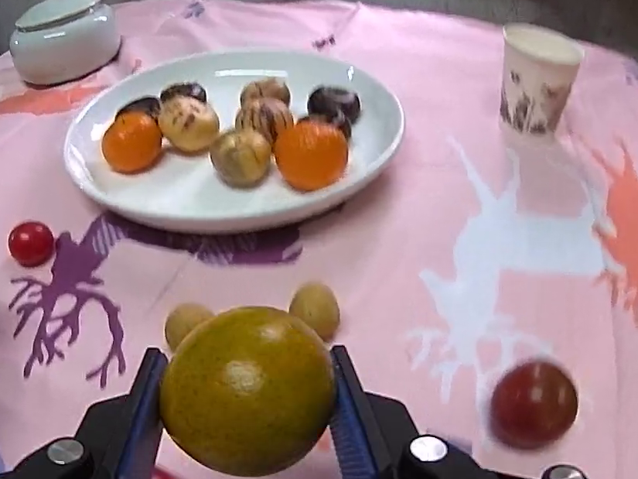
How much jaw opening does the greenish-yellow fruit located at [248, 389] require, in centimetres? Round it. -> 4
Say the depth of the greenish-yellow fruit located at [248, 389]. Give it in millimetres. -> 92
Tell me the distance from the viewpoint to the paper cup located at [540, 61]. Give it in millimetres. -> 289
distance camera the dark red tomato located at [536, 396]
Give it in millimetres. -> 163
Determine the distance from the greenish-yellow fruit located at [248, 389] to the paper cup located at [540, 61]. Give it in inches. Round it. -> 13
